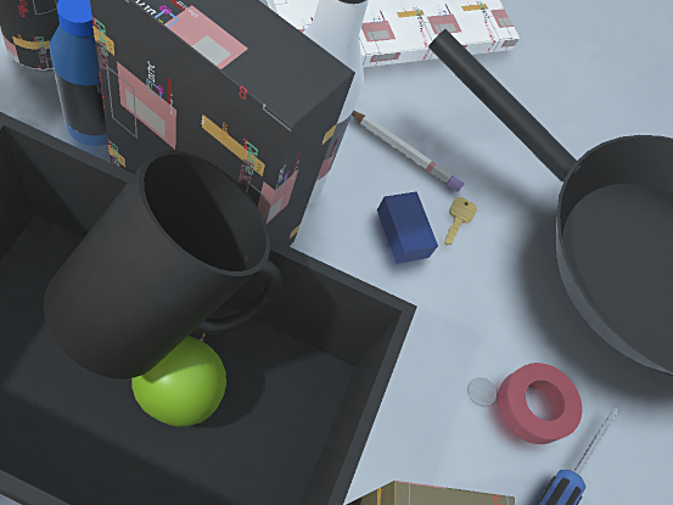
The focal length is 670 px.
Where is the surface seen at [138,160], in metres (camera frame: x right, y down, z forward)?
(-0.155, -0.073, 0.517)

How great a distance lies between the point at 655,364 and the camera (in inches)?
21.55

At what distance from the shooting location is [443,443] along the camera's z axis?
52.0cm

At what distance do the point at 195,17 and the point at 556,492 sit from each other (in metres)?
0.409

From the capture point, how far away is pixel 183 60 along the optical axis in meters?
0.385

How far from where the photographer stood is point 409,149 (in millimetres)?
631

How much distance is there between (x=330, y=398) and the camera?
51.3 centimetres

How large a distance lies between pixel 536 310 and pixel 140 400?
1.120 feet

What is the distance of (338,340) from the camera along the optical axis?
49.9cm

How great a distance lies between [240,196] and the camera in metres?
0.402

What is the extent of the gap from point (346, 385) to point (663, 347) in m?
0.283

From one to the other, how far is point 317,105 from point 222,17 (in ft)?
0.257

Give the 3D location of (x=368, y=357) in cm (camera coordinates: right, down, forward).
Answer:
(2.2, 7.5, 48.3)

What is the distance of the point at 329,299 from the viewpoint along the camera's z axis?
1.485ft

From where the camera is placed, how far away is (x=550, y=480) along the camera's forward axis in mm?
527

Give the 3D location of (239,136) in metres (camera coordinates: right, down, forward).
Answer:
(-0.058, -0.069, 0.401)
